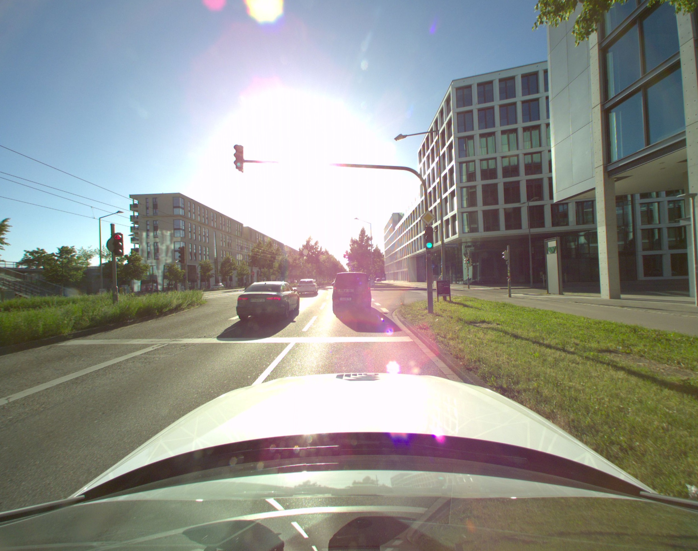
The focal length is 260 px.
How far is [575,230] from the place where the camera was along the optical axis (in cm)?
3325

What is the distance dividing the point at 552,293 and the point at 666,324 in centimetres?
1255

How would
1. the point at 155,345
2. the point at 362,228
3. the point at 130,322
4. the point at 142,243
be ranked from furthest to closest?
1. the point at 142,243
2. the point at 362,228
3. the point at 130,322
4. the point at 155,345

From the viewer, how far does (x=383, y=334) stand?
6.89 m

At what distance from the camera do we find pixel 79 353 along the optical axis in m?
5.62

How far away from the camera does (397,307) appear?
1236 centimetres

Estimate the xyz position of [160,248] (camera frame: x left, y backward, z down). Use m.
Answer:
(50.17, -67.58, -6.45)

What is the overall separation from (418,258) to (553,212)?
124 feet

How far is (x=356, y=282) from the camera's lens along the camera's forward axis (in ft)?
36.5

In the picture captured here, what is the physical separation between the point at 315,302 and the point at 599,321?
12.9 m

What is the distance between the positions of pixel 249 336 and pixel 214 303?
12122mm

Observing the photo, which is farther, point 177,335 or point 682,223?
point 682,223

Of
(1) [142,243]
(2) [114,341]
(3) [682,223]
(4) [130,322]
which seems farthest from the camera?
(1) [142,243]

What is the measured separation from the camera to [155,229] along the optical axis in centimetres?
6799

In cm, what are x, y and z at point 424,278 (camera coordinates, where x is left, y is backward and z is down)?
(-1882, -6966, 120)

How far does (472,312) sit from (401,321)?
2444mm

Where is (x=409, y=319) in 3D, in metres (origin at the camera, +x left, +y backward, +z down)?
(-1.81, -8.47, 1.45)

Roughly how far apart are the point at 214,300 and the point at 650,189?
102 ft

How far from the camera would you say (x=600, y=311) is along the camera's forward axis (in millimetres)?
10308

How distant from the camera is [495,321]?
727 cm

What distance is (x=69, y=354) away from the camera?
5.64m

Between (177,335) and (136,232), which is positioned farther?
(136,232)

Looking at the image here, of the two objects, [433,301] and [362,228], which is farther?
[362,228]
